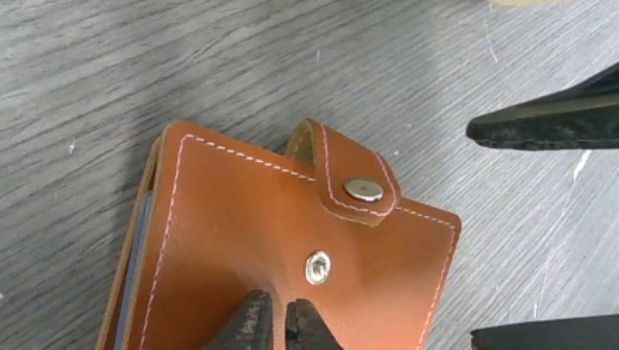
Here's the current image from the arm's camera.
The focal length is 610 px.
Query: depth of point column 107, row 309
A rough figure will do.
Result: Maybe 13 centimeters.
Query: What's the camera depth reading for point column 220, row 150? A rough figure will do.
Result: Looks like 14 centimeters.
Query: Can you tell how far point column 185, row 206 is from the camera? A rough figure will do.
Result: Maybe 13 centimeters.
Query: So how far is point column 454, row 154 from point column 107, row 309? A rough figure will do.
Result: 16 centimeters or so.
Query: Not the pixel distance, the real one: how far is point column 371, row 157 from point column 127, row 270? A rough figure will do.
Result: It comes to 7 centimeters.
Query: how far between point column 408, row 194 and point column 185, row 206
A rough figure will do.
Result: About 11 centimeters apart.
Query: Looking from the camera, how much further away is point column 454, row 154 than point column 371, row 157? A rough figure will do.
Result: Something like 8 centimeters.
